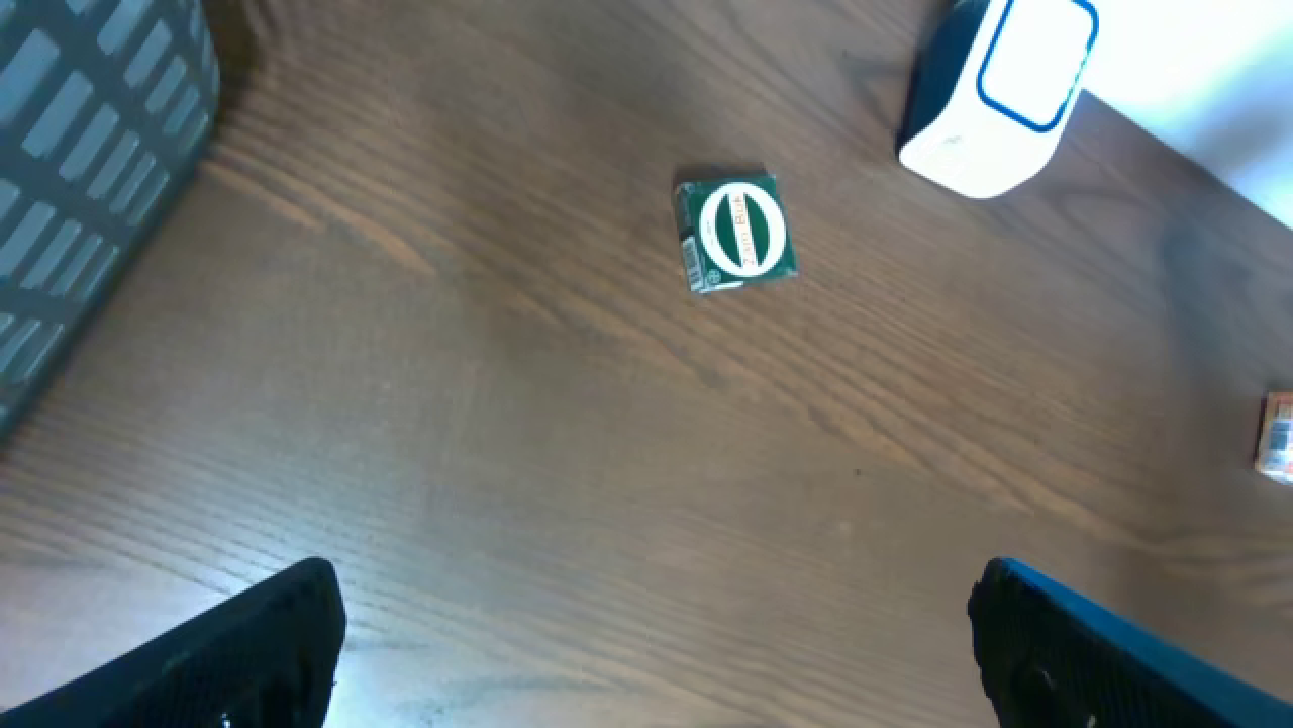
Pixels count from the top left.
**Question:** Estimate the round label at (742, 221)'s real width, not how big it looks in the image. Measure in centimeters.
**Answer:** I'd estimate 5.5 centimeters.

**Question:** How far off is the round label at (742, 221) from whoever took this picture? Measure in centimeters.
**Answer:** Depth: 39.2 centimeters.

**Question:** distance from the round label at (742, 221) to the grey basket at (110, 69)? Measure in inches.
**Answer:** It's about 11.5 inches.

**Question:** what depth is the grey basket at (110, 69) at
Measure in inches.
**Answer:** About 7.9 inches.

